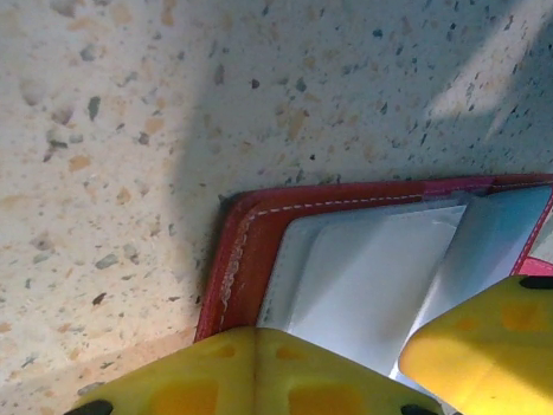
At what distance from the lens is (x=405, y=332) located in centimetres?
14.7

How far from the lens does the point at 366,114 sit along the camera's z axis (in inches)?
3.70

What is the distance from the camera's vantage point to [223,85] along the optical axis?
68 millimetres

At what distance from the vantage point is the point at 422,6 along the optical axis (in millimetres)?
89

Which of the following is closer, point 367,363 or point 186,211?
point 186,211

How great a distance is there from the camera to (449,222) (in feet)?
0.438

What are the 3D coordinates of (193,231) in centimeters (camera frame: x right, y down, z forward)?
(-1.4, 0.4, 7.9)

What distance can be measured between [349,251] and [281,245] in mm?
23

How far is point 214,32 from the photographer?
0.207 ft

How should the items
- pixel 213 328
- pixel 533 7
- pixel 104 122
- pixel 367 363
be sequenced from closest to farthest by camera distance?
pixel 104 122, pixel 213 328, pixel 533 7, pixel 367 363

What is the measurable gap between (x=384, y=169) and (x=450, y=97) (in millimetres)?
25

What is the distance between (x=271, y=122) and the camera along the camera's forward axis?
3.08 inches

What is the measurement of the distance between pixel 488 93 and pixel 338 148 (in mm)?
55

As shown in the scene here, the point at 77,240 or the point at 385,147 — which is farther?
the point at 385,147

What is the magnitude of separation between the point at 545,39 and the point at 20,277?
0.461 ft

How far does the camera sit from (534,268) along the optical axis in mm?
206

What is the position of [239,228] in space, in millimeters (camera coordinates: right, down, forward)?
(-6, 4, 79)

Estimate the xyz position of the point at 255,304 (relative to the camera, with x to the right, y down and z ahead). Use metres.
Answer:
(-0.004, 0.019, 0.092)

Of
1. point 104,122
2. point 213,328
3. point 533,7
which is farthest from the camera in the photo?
point 533,7

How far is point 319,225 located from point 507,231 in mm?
99

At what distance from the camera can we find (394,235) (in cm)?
11.7

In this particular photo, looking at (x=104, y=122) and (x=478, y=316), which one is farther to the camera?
(x=478, y=316)
